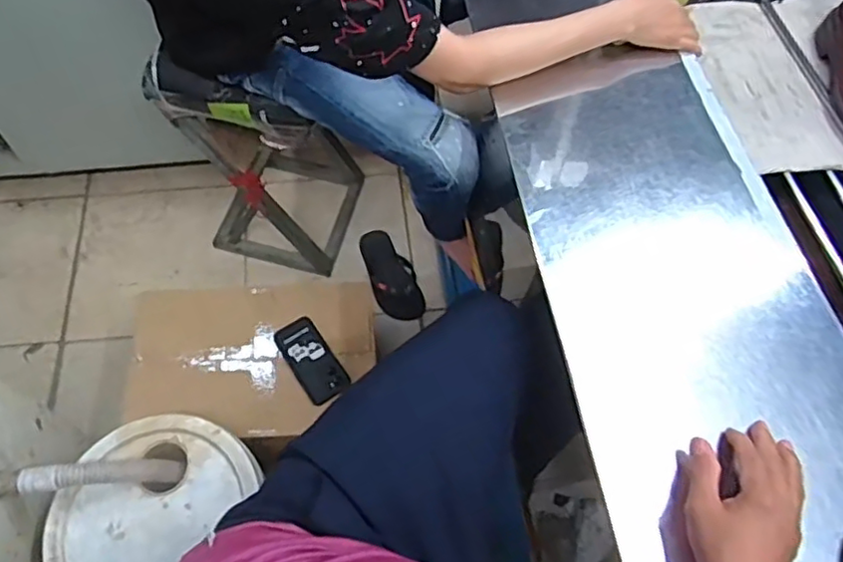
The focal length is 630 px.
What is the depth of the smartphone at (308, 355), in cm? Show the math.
Edges: (287, 324), (335, 397)
True size across the line of sight ≈ 16.2 cm
Size in pixels = √((335 − 287)² + (397 − 324)²) = 87 px
Distance from the camera = focal length × true size / size in pixels = 630 × 16.2 / 87 = 117.3 cm
